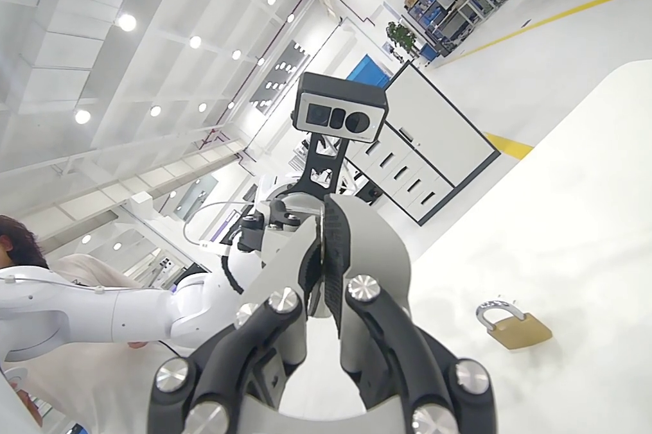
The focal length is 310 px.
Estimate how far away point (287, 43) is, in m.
5.74
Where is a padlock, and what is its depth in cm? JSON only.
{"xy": [514, 329], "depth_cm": 27.3}
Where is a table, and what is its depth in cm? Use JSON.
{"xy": [604, 201], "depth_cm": 29.0}
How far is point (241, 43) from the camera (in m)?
5.21
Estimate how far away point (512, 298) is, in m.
0.32
